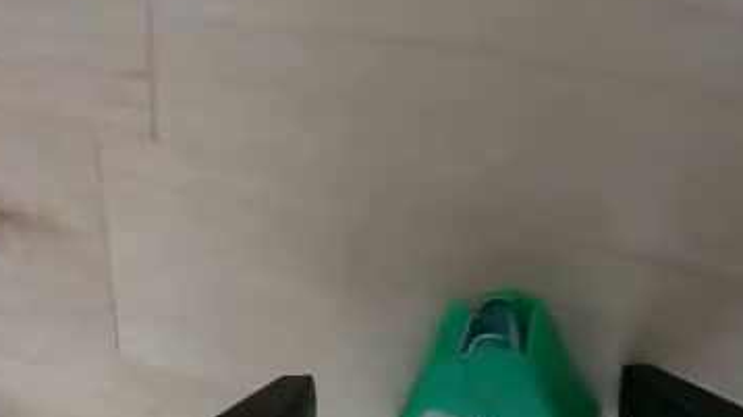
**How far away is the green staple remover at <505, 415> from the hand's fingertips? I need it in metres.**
~0.014 m

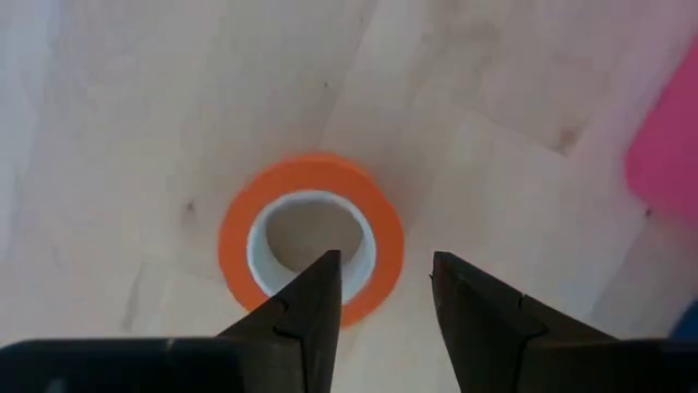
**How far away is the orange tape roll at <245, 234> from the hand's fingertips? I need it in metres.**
~0.047 m

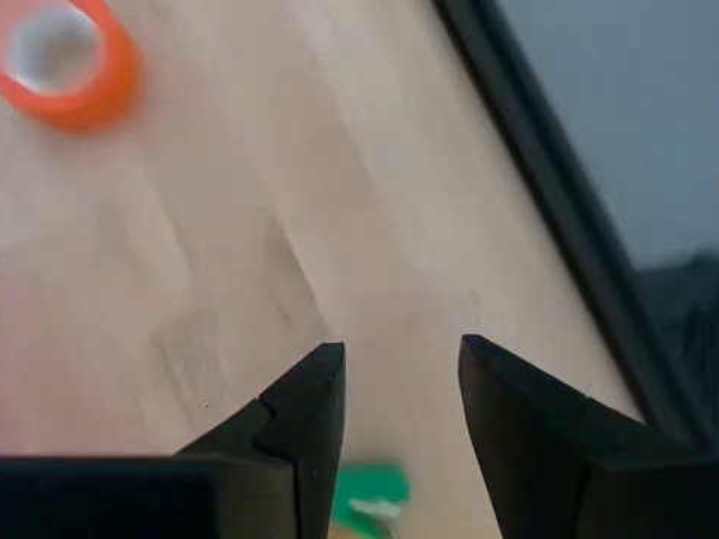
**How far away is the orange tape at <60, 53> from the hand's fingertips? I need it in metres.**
~0.219 m

